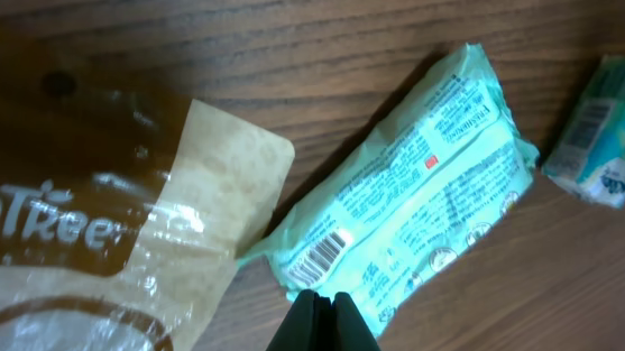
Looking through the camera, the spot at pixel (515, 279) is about 234 mm away.
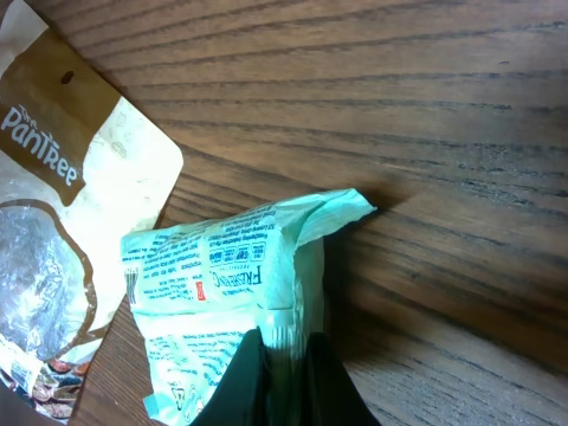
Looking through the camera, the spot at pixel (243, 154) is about 134 mm away.
